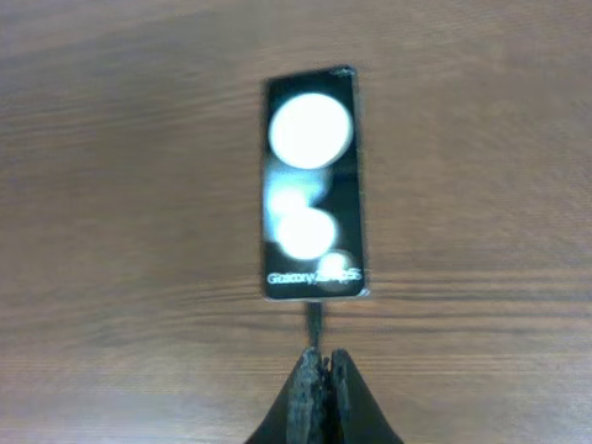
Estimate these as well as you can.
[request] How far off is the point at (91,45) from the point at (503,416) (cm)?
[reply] 44.2 cm.
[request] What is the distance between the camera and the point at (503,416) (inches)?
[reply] 8.5 in.
